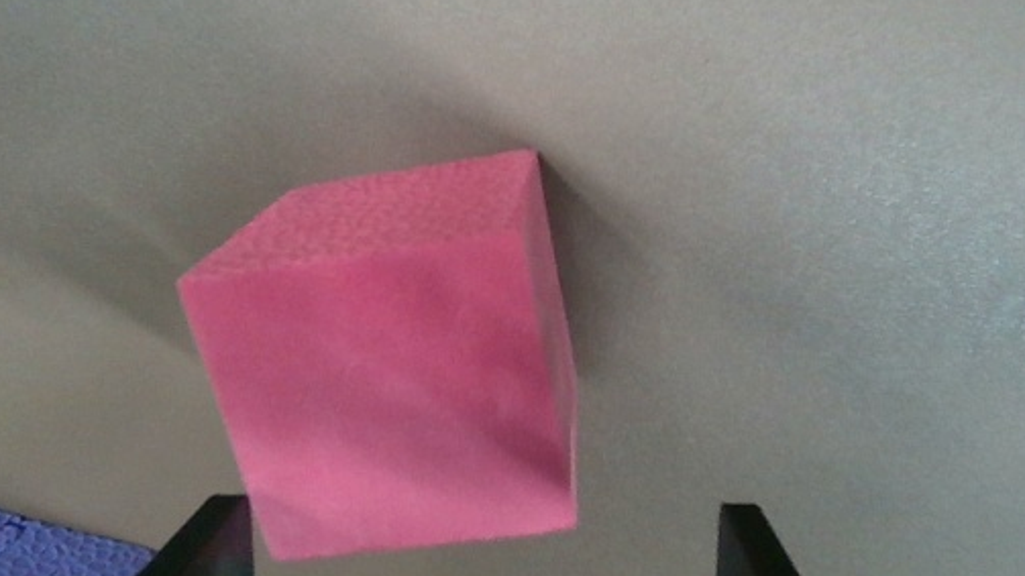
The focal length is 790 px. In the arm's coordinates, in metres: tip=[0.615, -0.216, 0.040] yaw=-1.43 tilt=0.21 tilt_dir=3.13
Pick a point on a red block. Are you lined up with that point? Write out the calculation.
Red block: at (388, 359)
Where the gripper would land: (502, 428)
Offset right in the picture: about -0.014 m
Offset up in the picture: about 0.048 m
Picture right, in the arm's axes = (cos(yaw), sin(yaw)) = (cos(-1.43), sin(-1.43)) = (0.140, -0.990)
Picture up, in the arm's axes = (-sin(yaw), cos(yaw)) = (0.990, 0.140)
Move = offset right * picture right + offset up * picture up = -0.014 * (0.140, -0.990) + 0.048 * (0.990, 0.140) = (0.046, 0.021) m
New position = tip + move = (0.615, -0.216) + (0.046, 0.021) = (0.661, -0.195) m
Length of the move = sqrt(0.046^2 + 0.021^2) = 0.051 m
Lined up (within 0.02 m)? 0.051 >= 0.02, so no
